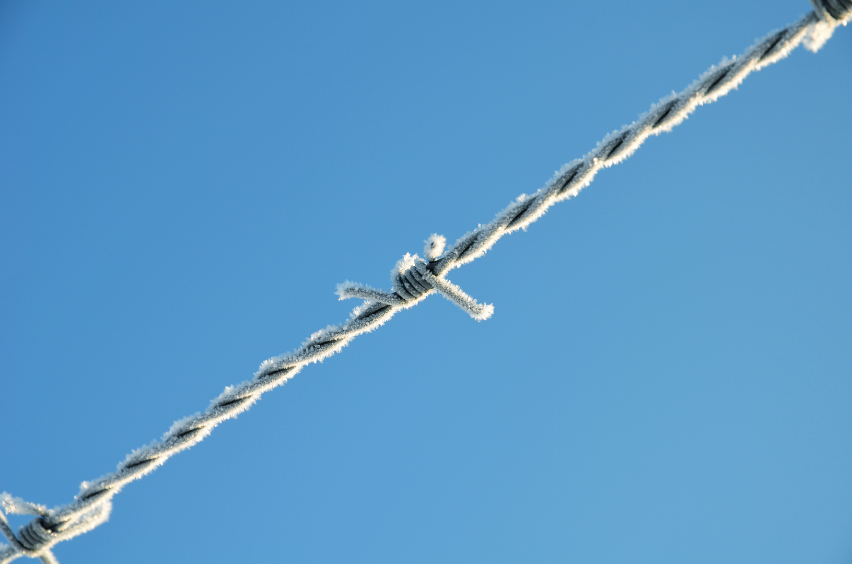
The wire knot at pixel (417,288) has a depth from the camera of 14 cm.
